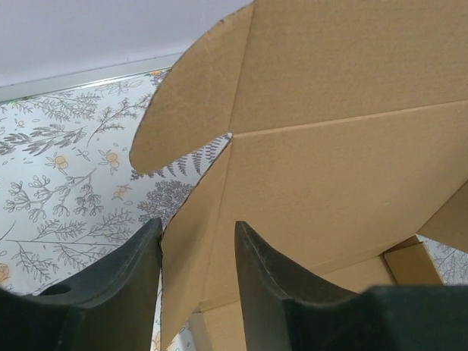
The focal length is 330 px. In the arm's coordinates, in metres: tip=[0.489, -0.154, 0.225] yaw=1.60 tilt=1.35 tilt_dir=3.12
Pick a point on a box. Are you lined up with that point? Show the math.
Box: pixel (362, 92)
Going straight down, the gripper lands at: (187, 248)
Offset right in the picture ≈ 0.075 m
Offset up in the picture ≈ 0.063 m
Picture right, in the arm's axes = (cos(yaw), sin(yaw)) = (cos(1.60), sin(1.60)) = (-0.029, 1.000)
Picture up, in the arm's axes = (-sin(yaw), cos(yaw)) = (-1.000, -0.029)
Move = offset right × picture right + offset up × picture up = 0.075 × (-0.029, 1.000) + 0.063 × (-1.000, -0.029) = (-0.065, 0.073) m
Target = tip + move = (0.489, -0.154) + (-0.065, 0.073) = (0.424, -0.081) m
Length of the move = √((-0.065)² + 0.073²) = 0.098 m
Lined up (within 0.02 m)? 0.098 ≥ 0.02, so no
